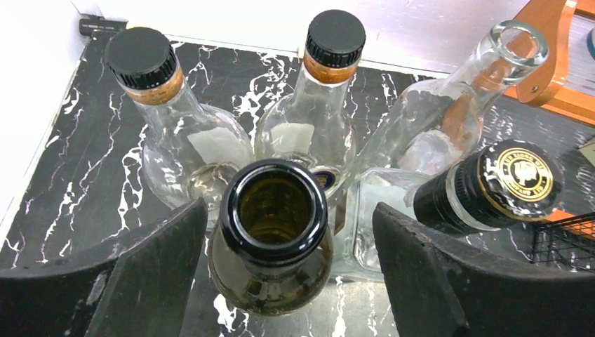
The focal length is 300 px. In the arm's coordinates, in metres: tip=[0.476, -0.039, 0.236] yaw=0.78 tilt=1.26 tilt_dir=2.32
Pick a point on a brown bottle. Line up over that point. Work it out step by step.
Brown bottle: at (276, 168)
Going straight down, the gripper lands at: (287, 207)
Offset right in the image ≈ -0.008 m
Offset up in the image ≈ -0.004 m
Image right, in the arm's axes = (cos(yaw), sin(yaw)) = (cos(0.78), sin(0.78)) = (0.711, 0.703)
Image up, in the arm's axes = (-sin(yaw), cos(yaw)) = (-0.703, 0.711)
Move = offset right × image right + offset up × image up = -0.008 × (0.711, 0.703) + (-0.004) × (-0.703, 0.711) = (-0.003, -0.008) m
Target = tip + move = (0.476, -0.039) + (-0.003, -0.008) = (0.473, -0.047) m
Length of the move = √((-0.003)² + (-0.008)²) = 0.009 m
Lined up before the move (within 0.02 m)? 0.009 < 0.02, so yes
